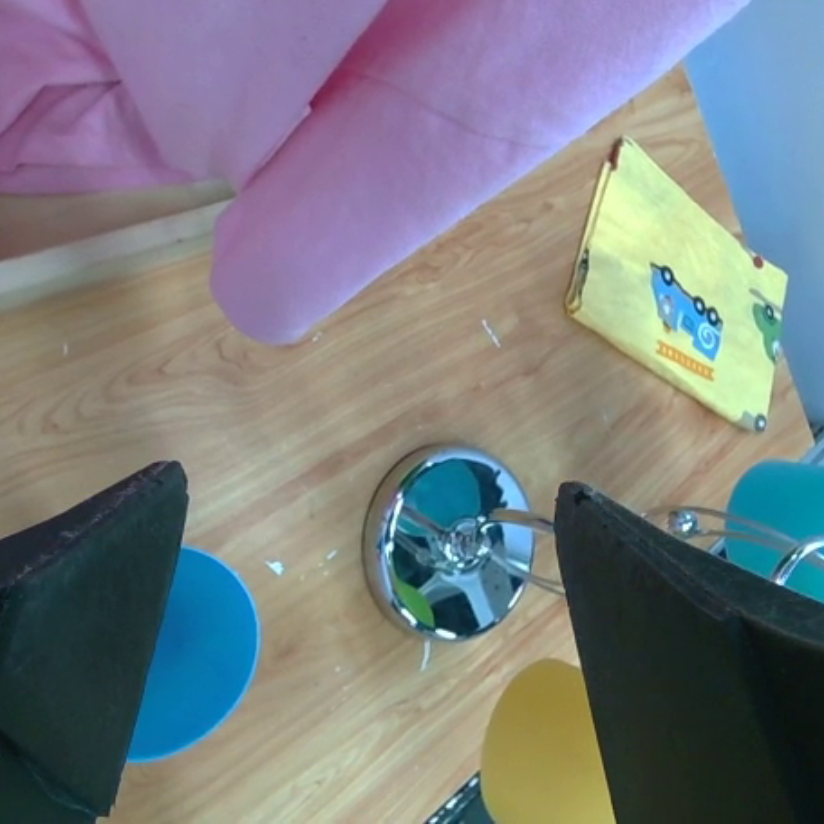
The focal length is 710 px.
<question>Need the left-right offset of the rack seen at x=416, y=553 wrt the fingertips. A rough figure will do.</question>
<answer>right 31 mm</answer>
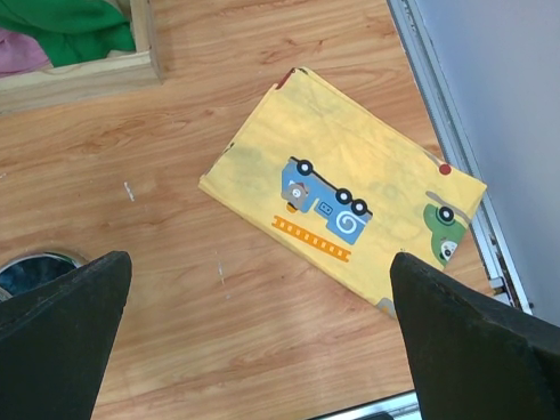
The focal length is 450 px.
<question>Need the left-right offset of the yellow printed cloth seen at x=346, y=206 wrt the fingertips. A rough figure will do.</question>
<answer>right 83 mm</answer>
